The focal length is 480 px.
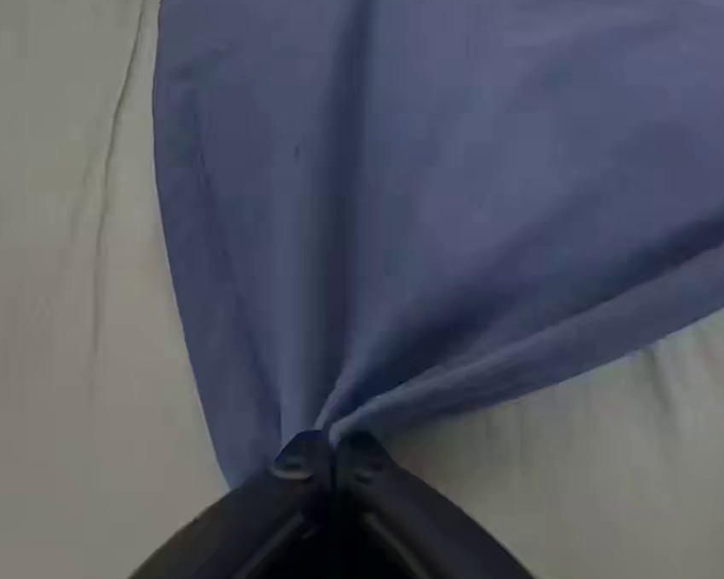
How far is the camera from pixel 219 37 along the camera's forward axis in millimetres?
201

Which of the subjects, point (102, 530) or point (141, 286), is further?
point (141, 286)

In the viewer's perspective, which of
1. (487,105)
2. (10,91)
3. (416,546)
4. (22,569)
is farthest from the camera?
(10,91)

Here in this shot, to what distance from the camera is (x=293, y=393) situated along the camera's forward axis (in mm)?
135

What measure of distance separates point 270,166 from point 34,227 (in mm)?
103

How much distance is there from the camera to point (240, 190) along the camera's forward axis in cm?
16.5

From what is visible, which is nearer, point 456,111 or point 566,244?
point 566,244

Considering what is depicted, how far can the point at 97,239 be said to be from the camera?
0.530 ft

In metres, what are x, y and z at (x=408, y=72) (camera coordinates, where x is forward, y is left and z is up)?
(0.183, -0.020, 0.088)

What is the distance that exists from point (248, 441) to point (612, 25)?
0.759ft

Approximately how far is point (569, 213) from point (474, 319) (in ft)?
0.164

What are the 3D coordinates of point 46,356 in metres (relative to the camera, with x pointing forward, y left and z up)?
(0.144, 0.108, -0.027)

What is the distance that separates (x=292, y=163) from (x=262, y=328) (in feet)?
0.201

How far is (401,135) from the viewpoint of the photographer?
17.1cm

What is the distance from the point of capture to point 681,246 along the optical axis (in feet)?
0.482

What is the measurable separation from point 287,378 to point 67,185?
126mm

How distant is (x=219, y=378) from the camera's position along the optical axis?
0.139 metres

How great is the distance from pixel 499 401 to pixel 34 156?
8.50 inches

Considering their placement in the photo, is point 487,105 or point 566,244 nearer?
point 566,244

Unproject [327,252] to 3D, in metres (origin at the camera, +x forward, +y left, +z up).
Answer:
(0.153, 0.011, 0.012)

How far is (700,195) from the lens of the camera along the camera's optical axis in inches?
5.95

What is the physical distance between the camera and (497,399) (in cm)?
14.0

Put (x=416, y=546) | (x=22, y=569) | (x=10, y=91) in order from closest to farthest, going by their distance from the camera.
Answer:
(x=416, y=546) → (x=22, y=569) → (x=10, y=91)
